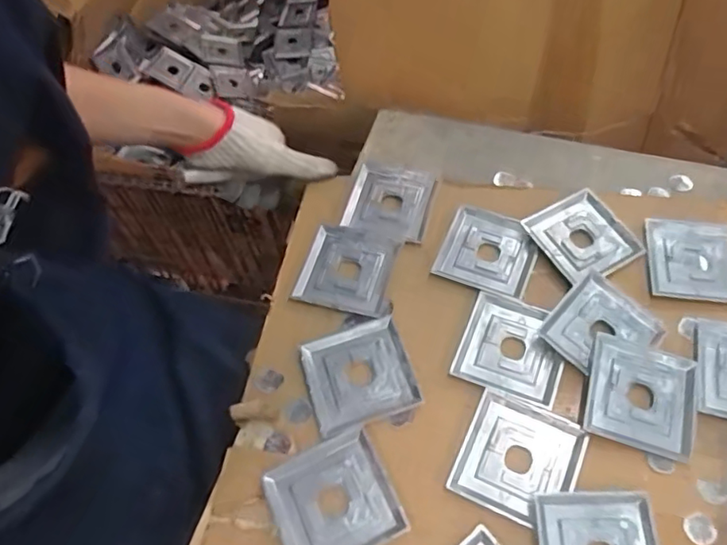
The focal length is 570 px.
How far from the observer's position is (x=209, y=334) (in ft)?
1.789

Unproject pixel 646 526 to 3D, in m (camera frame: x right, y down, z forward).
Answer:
(0.212, 0.190, 0.414)

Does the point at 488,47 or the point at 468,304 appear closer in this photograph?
the point at 468,304

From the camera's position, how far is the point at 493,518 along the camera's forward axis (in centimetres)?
42.4

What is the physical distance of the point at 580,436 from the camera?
0.449 metres

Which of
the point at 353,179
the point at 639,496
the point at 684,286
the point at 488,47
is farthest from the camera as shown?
the point at 488,47

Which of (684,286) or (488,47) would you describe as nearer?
(684,286)

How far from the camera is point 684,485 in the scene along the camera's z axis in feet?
1.399

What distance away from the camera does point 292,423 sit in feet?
1.590

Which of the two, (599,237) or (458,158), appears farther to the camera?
(458,158)

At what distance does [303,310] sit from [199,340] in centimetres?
9.9

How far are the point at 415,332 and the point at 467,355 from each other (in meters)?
0.051

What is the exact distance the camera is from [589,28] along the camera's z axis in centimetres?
68.7

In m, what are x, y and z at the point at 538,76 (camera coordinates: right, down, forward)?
(0.230, -0.258, 0.738)

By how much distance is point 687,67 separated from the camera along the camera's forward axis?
68.7 cm

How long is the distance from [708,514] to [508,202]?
1.084 feet

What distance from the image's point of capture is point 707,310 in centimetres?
49.9

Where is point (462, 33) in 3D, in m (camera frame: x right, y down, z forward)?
(0.124, -0.297, 0.704)

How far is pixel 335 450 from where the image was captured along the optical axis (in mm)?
467

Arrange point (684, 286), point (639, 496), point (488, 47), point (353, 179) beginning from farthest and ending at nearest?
point (488, 47) > point (353, 179) > point (684, 286) > point (639, 496)

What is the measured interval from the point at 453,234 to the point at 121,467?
14.02 inches

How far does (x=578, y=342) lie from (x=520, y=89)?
403 mm

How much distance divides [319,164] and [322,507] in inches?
13.86
